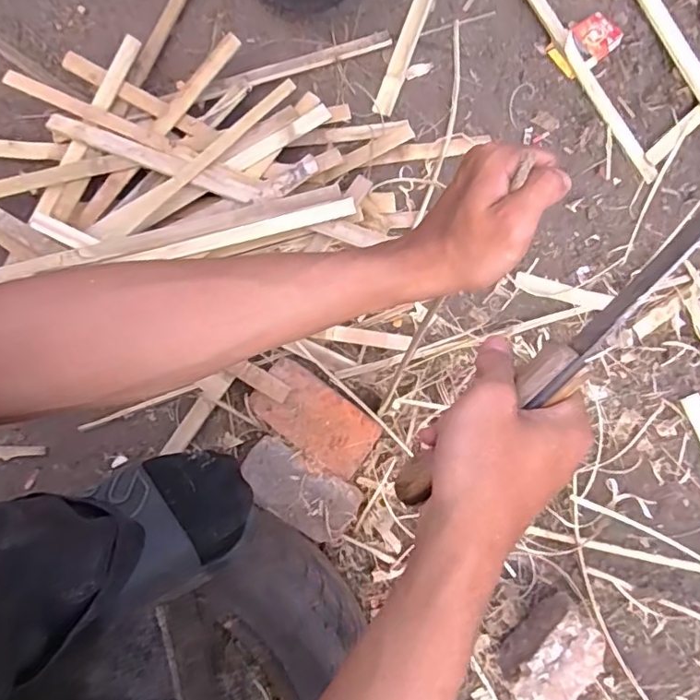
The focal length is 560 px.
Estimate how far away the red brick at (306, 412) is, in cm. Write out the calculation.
Edge pixels: (252, 392), (358, 471)
Actual size ≈ 17.8 cm
Apparent size = sqrt((358 - 252)^2 + (471 - 392)^2) = 132 px
Distance = focal length * actual size / apparent size = 560 * 17.8 / 132 = 75.5 cm
